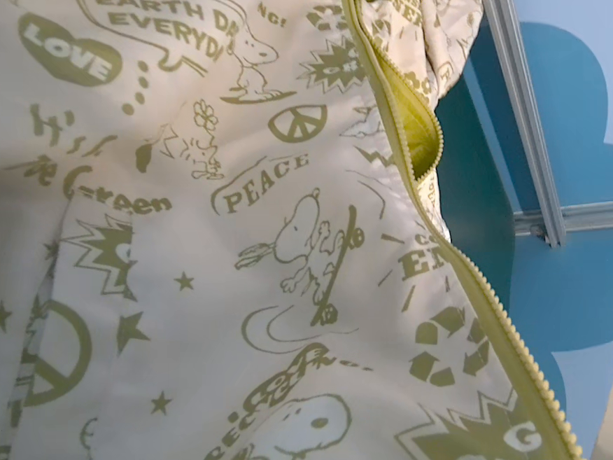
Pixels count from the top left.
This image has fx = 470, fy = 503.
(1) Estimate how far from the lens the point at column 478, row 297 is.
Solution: Maybe 127 millimeters.
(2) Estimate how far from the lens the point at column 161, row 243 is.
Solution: Maybe 206 millimeters.
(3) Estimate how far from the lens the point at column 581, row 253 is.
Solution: Maybe 804 millimeters.
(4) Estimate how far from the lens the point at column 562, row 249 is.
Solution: Maybe 829 millimeters.
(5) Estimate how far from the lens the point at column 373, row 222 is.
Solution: Maybe 173 millimeters.
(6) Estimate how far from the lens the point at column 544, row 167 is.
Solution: Maybe 695 millimeters.
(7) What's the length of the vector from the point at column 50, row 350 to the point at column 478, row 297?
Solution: It's about 137 millimeters.
